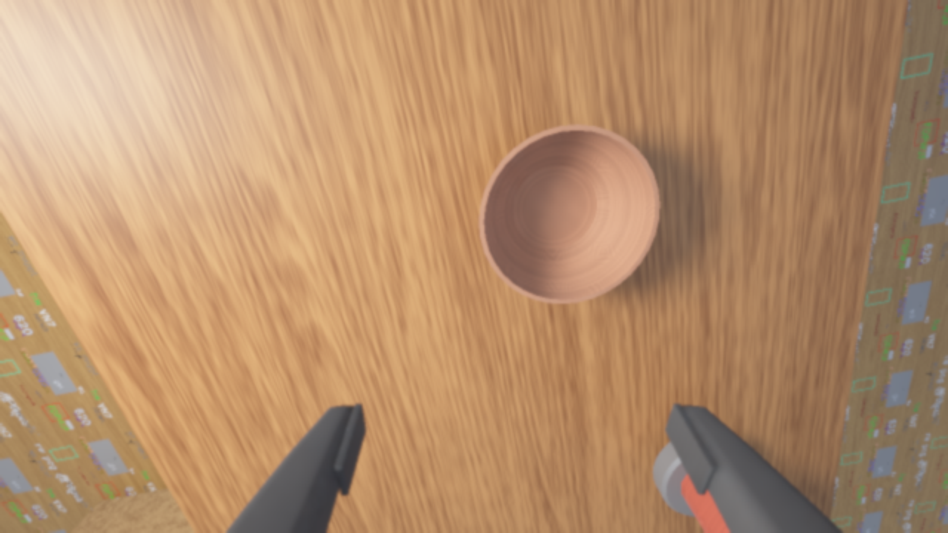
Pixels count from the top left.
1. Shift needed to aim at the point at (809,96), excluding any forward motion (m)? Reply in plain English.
You'd go 0.225 metres to the right and 0.041 metres up.
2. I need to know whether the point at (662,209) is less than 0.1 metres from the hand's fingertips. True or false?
False.
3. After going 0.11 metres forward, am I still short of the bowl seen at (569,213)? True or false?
True.
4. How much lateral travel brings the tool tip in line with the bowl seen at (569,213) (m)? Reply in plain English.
Roughly 0.062 metres to the right for the bowl seen at (569,213).
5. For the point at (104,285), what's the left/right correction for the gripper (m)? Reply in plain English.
Estimate: 0.283 metres to the left.
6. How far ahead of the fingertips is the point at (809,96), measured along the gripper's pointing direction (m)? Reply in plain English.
Around 0.239 metres to go.
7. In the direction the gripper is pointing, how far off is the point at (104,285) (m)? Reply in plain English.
0.200 metres from the fingertips.
